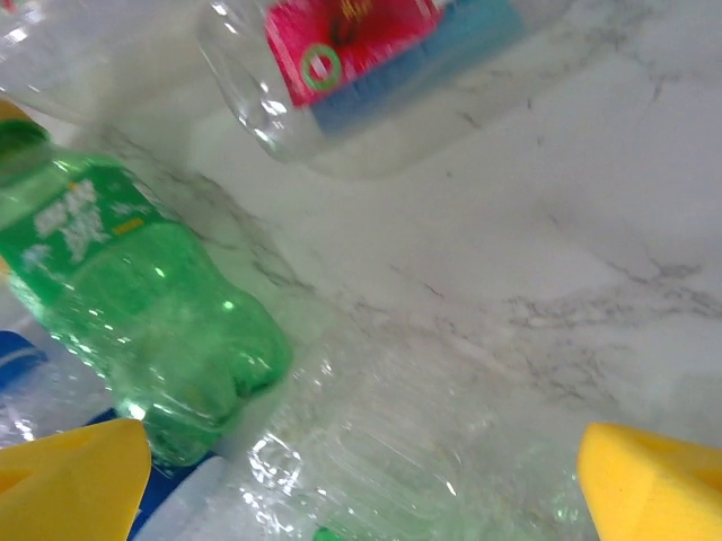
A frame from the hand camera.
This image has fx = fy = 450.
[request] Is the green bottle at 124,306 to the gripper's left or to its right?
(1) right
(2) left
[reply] 2
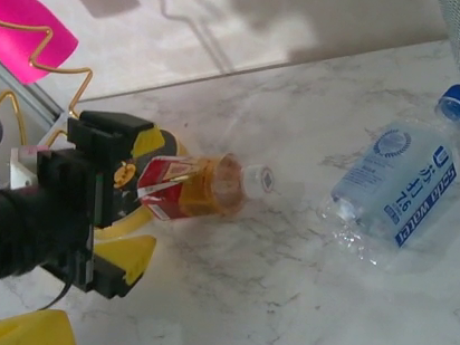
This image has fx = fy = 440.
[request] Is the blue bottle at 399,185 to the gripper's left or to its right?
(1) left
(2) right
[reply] 2
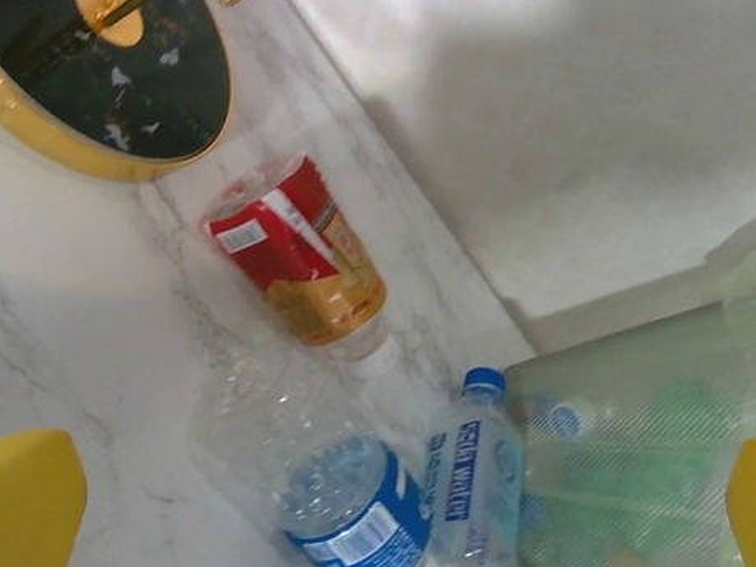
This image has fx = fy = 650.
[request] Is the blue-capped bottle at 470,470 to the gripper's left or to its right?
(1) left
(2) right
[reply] 2
